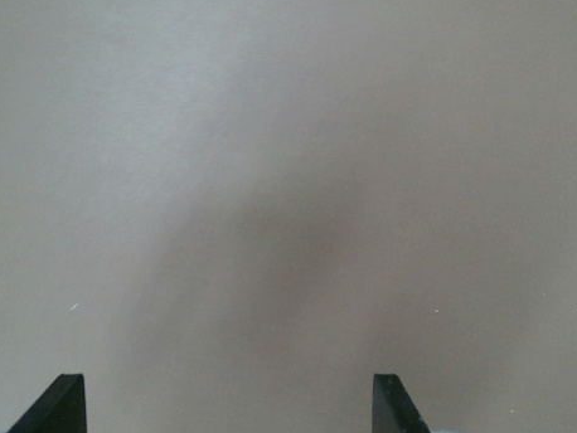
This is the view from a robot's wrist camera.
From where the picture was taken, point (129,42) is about 0.335 m away.
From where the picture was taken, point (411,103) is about 0.373 m away.
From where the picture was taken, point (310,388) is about 0.398 m away.
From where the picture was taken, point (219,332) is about 0.380 m away.
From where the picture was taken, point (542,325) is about 0.420 m away.
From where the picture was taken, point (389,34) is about 0.362 m away.
